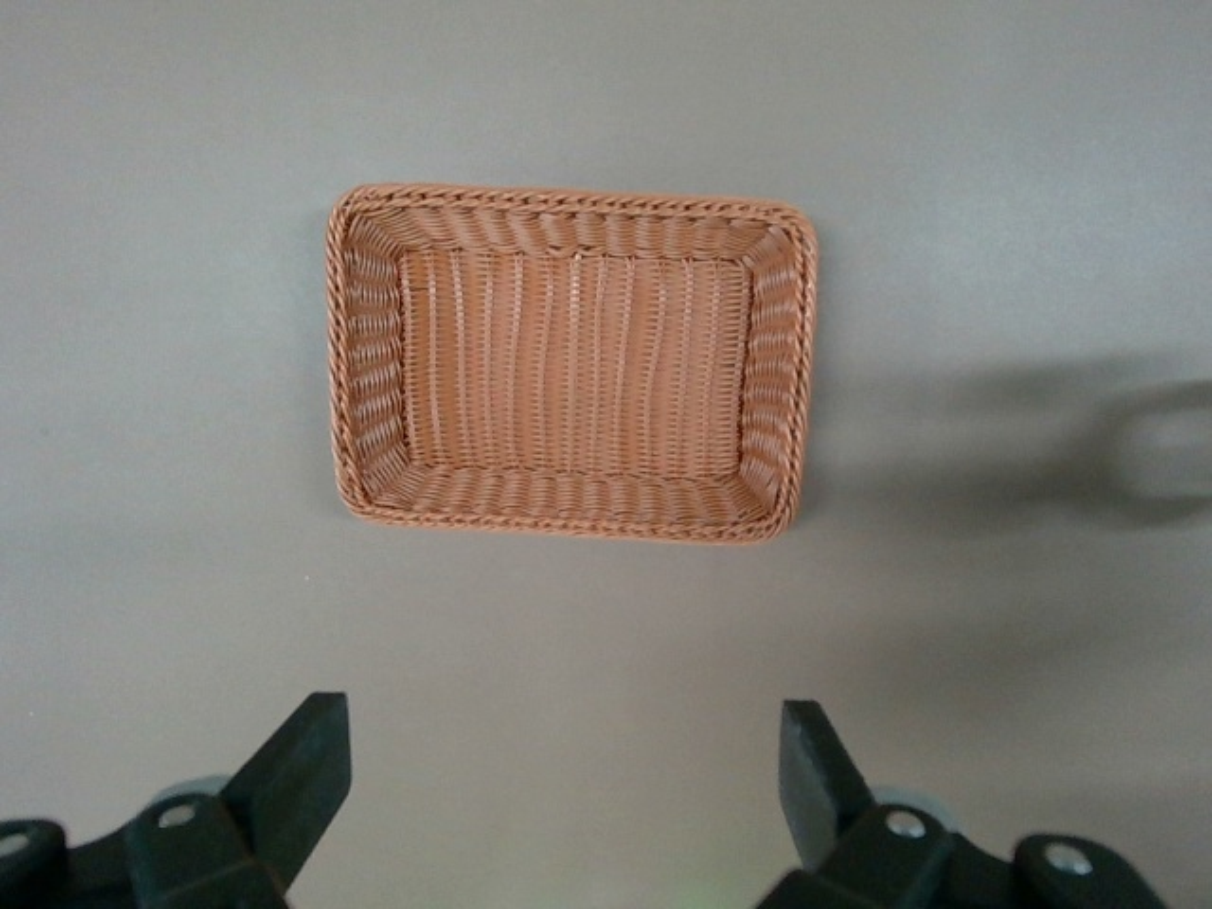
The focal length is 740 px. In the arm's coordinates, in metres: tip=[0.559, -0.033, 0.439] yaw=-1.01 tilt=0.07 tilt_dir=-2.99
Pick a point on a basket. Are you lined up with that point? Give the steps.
Basket: at (561, 360)
Going straight down, the gripper lands at: (615, 454)
Offset right in the picture ≈ -0.041 m
Offset up in the picture ≈ 0.077 m
Picture right, in the arm's axes = (cos(yaw), sin(yaw)) = (cos(-1.01), sin(-1.01)) = (0.532, -0.847)
Picture up, in the arm's axes = (-sin(yaw), cos(yaw)) = (0.847, 0.532)
Move = offset right * picture right + offset up * picture up = -0.041 * (0.532, -0.847) + 0.077 * (0.847, 0.532) = (0.043, 0.076) m
Goal = tip + move = (0.559, -0.033) + (0.043, 0.076) = (0.602, 0.043) m
Distance to move = sqrt(0.043^2 + 0.076^2) = 0.087 m
Lined up (within 0.02 m)? 0.087 >= 0.02, so no
